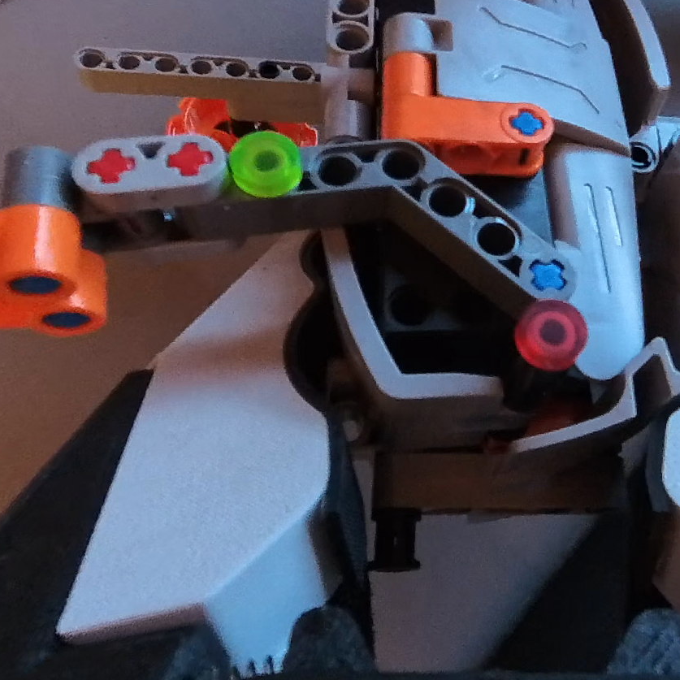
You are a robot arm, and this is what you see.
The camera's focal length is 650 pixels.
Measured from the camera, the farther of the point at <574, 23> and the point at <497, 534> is the point at <497, 534>.
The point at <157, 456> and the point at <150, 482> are 0.4 cm apart.
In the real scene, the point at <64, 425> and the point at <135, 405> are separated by 11.8 cm, point to point.
